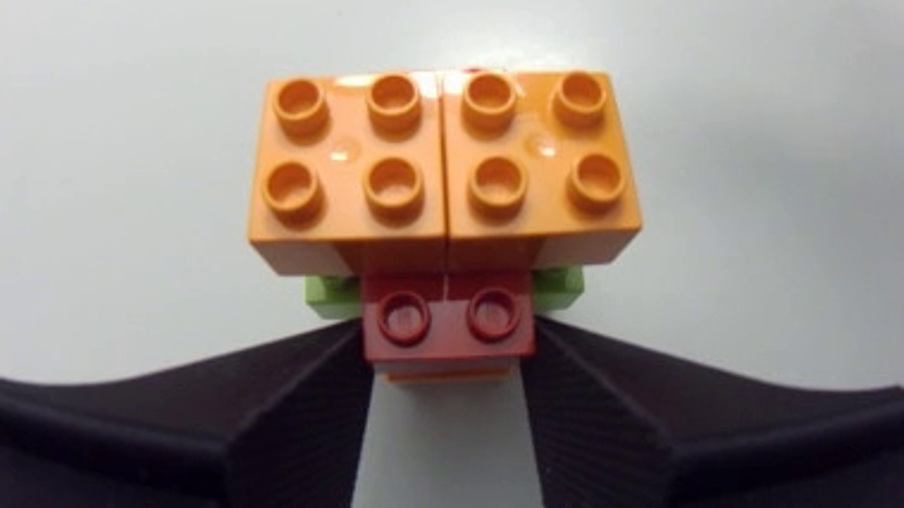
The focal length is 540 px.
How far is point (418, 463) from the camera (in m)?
0.137
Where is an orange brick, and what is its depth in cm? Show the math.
Location: (542, 199)
Endpoints: (446, 172), (627, 166)
Size in the image = sqrt((627 - 446)**2 + (172 - 166)**2) = 181 px
Physical size ~ 3.0 cm
Depth = focal length * physical size / size in the image = 540 * 3.0 / 181 = 9.0 cm
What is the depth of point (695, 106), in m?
0.176
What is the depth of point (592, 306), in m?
0.151
